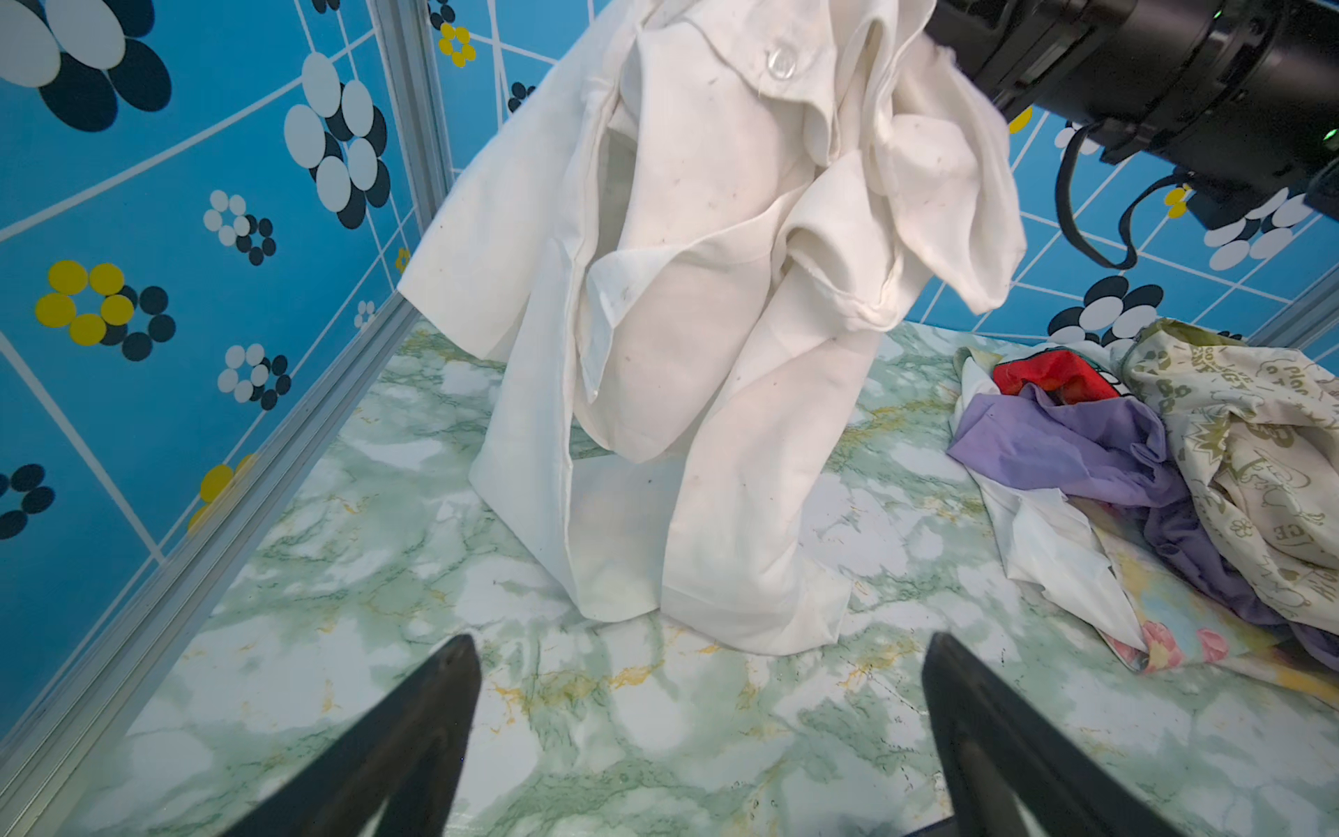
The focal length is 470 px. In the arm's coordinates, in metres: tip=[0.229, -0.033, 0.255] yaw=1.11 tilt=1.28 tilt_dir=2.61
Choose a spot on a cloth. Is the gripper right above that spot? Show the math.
Cloth: at (713, 210)
Where the gripper would land: (600, 826)
Gap right in the image ≈ 0.006 m
Gap up in the image ≈ 0.149 m
Image right, in the arm's axes = (cos(yaw), sin(yaw)) = (cos(1.11), sin(1.11)) = (0.445, 0.896)
Image up, in the arm's axes = (-sin(yaw), cos(yaw)) = (-0.896, 0.445)
Move = gap right × image right + gap up × image up = 0.006 × (0.445, 0.896) + 0.149 × (-0.896, 0.445) = (-0.131, 0.072) m
Goal = tip + move = (0.229, -0.033) + (-0.131, 0.072) = (0.098, 0.039) m
Length of the move = √((-0.131)² + 0.072²) = 0.149 m
Lined up (within 0.02 m)? 0.149 ≥ 0.02, so no
